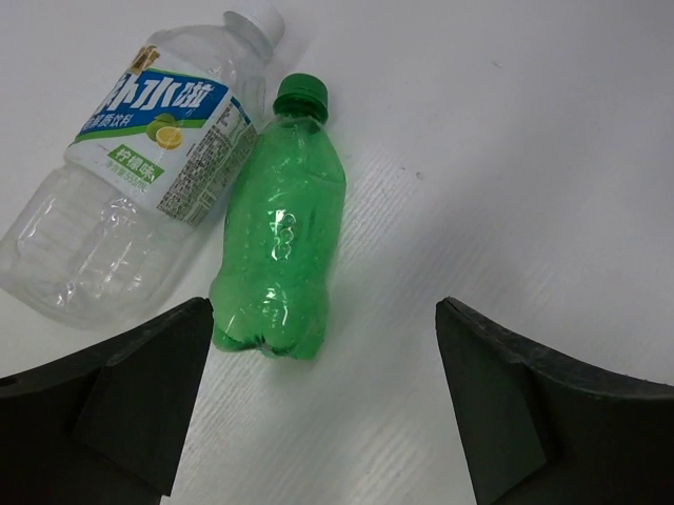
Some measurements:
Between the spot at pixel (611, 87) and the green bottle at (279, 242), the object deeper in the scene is the spot at pixel (611, 87).
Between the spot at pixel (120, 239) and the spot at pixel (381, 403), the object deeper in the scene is the spot at pixel (381, 403).
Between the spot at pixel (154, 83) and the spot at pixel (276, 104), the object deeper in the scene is the spot at pixel (276, 104).
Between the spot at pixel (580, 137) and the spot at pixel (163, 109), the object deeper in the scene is the spot at pixel (580, 137).
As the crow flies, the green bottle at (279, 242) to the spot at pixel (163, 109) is 3.3 inches.
